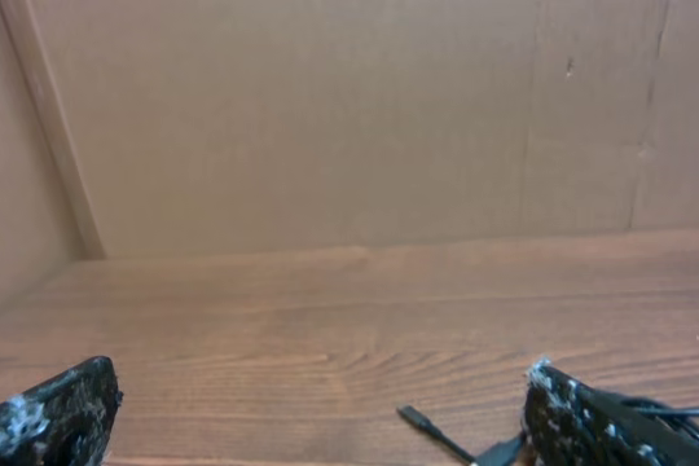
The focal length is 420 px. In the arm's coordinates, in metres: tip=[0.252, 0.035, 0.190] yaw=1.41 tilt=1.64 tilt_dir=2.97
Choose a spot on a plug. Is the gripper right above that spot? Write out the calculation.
Plug: at (422, 425)
Where the gripper would land: below the image
Error right in the image ≈ 0.052 m
Error up in the image ≈ 0.166 m
Image right, in the arm's axes = (cos(yaw), sin(yaw)) = (cos(1.41), sin(1.41)) = (0.160, 0.987)
Image up, in the arm's axes = (-sin(yaw), cos(yaw)) = (-0.987, 0.160)
Move = error right × image right + error up × image up = 0.052 × (0.160, 0.987) + 0.166 × (-0.987, 0.160) = (-0.156, 0.078) m
New position = tip + move = (0.252, 0.035) + (-0.156, 0.078) = (0.096, 0.113) m
Distance to move = √((-0.156)² + 0.078²) = 0.174 m
Lined up (within 0.02 m)? 0.174 ≥ 0.02, so no
